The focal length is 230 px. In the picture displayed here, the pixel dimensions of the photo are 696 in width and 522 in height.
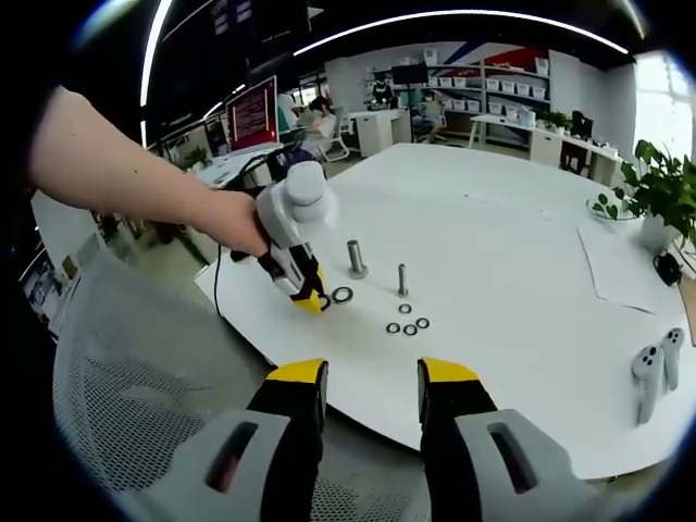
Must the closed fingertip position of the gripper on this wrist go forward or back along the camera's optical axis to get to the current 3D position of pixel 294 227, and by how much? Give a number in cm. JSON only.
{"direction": "forward", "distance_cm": 8.5}

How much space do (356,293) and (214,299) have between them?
298mm

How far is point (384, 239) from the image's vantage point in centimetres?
47.0

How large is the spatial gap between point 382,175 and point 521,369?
71.4 cm

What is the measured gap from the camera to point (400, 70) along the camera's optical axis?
3.032 metres

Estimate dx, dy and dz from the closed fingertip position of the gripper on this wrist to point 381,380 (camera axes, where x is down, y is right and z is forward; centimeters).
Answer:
(9.0, 1.0, 12.3)

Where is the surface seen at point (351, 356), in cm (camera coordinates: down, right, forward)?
(12.5, -1.6, 28.3)

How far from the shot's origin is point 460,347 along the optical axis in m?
0.265

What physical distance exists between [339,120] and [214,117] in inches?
154.65

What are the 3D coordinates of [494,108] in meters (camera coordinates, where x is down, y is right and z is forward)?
(-3.454, 2.958, 3.737)

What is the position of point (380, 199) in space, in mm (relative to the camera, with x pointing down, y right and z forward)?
(-167, 45, 618)

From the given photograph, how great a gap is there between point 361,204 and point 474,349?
464 millimetres

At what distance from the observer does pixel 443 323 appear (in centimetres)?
29.8

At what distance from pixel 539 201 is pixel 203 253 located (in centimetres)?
250.4

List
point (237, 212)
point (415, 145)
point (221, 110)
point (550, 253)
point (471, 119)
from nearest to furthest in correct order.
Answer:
point (237, 212), point (550, 253), point (415, 145), point (471, 119), point (221, 110)

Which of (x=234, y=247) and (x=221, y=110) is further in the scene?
(x=221, y=110)

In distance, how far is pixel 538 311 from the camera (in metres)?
0.272

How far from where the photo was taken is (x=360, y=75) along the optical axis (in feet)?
15.335

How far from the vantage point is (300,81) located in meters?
4.602

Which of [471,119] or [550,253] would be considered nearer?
[550,253]

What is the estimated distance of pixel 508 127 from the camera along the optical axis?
12.068ft

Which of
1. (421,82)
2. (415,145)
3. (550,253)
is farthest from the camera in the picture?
(421,82)

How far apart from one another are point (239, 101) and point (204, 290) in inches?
28.53

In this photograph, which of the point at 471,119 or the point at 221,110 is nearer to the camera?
the point at 471,119

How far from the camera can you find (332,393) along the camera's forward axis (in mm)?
244

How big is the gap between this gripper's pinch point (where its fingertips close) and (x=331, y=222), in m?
0.140

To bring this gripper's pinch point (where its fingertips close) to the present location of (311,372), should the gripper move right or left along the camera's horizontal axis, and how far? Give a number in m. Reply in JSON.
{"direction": "left", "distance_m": 0.034}
